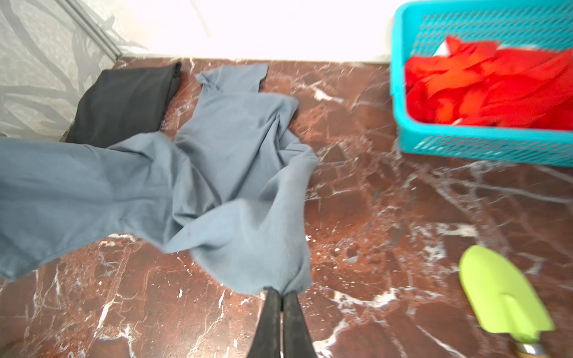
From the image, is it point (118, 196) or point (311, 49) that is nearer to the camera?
point (118, 196)

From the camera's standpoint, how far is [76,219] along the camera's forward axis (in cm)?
29.3

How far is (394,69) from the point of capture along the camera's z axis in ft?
1.001

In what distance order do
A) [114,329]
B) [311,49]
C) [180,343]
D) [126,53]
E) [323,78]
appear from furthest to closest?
[126,53] → [311,49] → [323,78] → [114,329] → [180,343]

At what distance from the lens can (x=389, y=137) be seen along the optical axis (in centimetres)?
37.7

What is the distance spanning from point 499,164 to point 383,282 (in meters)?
0.263

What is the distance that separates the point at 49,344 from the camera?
34.1cm

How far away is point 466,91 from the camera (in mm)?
318

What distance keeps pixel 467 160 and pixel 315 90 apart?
30.4 cm

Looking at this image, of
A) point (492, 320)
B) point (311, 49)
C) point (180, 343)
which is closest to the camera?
point (492, 320)

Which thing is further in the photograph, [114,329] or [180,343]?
[114,329]

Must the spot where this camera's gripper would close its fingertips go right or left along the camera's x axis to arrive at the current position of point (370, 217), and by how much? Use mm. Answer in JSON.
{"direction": "right", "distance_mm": 149}

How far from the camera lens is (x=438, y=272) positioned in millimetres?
284

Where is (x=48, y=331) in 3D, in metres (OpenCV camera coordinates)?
(-0.404, 0.248, 0.350)

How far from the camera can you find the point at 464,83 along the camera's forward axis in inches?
12.53

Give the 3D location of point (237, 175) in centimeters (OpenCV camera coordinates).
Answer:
(-8.0, -0.8, 38.2)

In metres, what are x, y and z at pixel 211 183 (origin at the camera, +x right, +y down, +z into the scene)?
(-0.131, 0.007, 0.388)

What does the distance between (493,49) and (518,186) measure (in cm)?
21.1

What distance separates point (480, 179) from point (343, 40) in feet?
1.264

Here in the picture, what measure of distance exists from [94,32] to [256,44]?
0.524 metres

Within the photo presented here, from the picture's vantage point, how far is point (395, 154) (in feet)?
1.190

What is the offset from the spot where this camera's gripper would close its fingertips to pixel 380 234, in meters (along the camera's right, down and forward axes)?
(0.160, 0.030, 0.222)

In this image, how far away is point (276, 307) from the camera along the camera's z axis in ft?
0.251

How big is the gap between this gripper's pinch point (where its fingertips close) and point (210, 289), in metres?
0.284

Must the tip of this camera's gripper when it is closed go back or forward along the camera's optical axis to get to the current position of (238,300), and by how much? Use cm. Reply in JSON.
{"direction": "forward", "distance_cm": 22.1}

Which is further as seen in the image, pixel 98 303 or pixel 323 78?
pixel 323 78

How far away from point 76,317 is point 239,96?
499 millimetres
